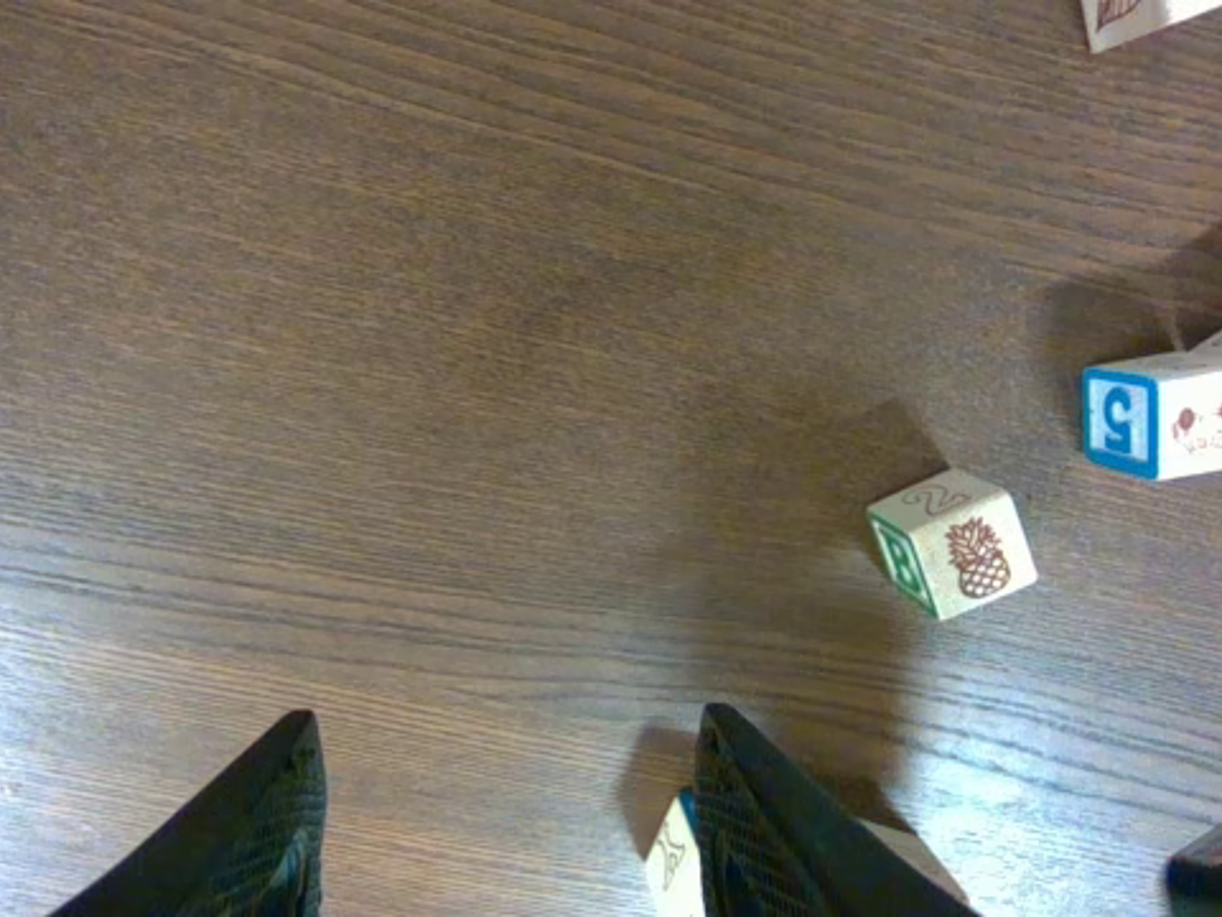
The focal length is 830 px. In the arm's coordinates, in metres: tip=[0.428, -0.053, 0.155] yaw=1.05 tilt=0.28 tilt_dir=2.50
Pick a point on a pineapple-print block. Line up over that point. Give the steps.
Pineapple-print block: at (953, 543)
Spot straight below the gripper: (495, 475)
Gap right in the picture ≈ 0.130 m
Gap up in the picture ≈ -0.013 m
Picture right, in the arm's axes = (cos(yaw), sin(yaw)) = (cos(1.05), sin(1.05)) = (0.498, 0.867)
Picture up, in the arm's axes = (-sin(yaw), cos(yaw)) = (-0.867, 0.498)
Move = gap right × picture right + gap up × picture up = 0.130 × (0.498, 0.867) + (-0.013) × (-0.867, 0.498) = (0.076, 0.106) m
Goal = tip + move = (0.428, -0.053) + (0.076, 0.106) = (0.504, 0.053) m
Distance to move = √(0.076² + 0.106²) = 0.130 m
Lined up already (within 0.02 m)? 0.130 ≥ 0.02, so no
